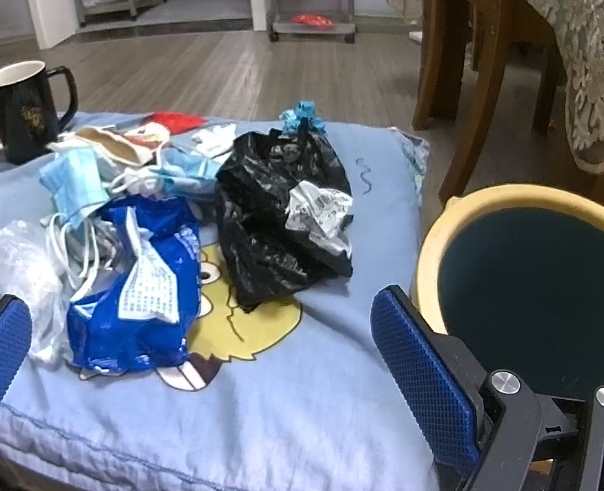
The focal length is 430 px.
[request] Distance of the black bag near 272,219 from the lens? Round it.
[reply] 29 cm
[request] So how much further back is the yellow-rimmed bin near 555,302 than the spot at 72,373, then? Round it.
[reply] 15 cm
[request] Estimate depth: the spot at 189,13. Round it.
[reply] 201 cm
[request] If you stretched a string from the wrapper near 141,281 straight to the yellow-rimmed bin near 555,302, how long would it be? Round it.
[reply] 40 cm
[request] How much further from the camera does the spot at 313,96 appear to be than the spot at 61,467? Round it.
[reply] 93 cm
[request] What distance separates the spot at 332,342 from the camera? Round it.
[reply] 28 cm
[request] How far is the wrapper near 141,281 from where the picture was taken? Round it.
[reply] 24 cm
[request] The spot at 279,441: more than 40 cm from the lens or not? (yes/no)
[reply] no
